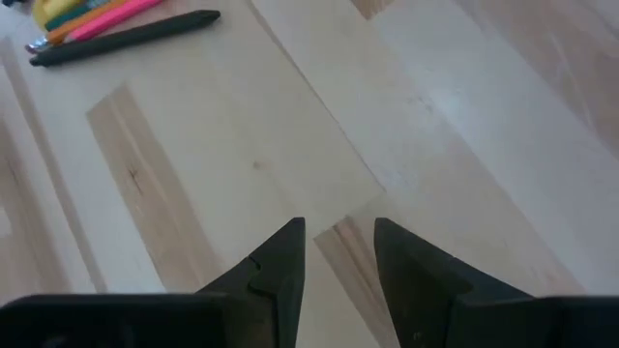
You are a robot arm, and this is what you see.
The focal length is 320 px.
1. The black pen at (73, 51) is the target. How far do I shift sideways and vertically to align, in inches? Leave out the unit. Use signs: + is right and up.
-6.7, 2.4
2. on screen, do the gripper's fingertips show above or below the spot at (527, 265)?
above
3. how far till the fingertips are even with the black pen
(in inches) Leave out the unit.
5.1
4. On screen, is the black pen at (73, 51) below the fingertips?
no
